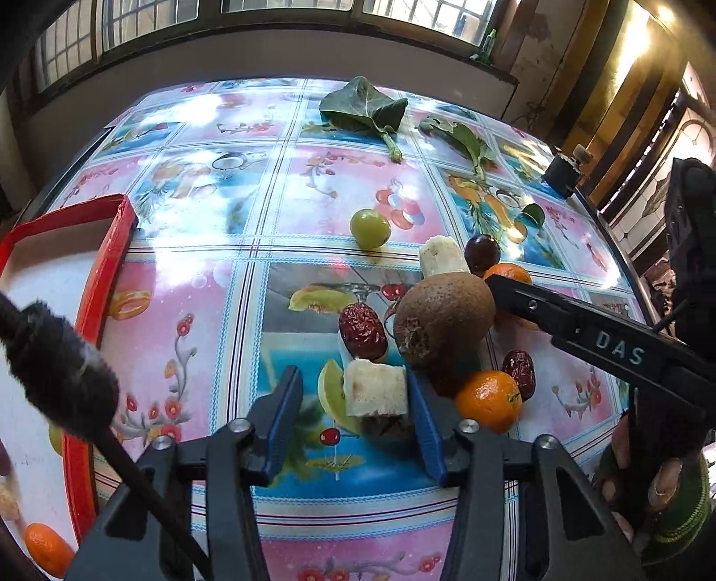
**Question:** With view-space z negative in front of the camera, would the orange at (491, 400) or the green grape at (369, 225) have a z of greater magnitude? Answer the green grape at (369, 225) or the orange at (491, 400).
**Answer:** the green grape

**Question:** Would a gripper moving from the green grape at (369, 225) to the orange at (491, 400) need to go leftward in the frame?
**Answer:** no

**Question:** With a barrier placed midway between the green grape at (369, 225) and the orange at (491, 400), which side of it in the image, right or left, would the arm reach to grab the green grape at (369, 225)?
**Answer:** left

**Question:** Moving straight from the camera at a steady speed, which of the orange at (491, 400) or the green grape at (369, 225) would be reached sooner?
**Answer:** the orange

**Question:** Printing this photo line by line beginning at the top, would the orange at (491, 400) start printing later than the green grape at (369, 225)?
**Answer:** yes

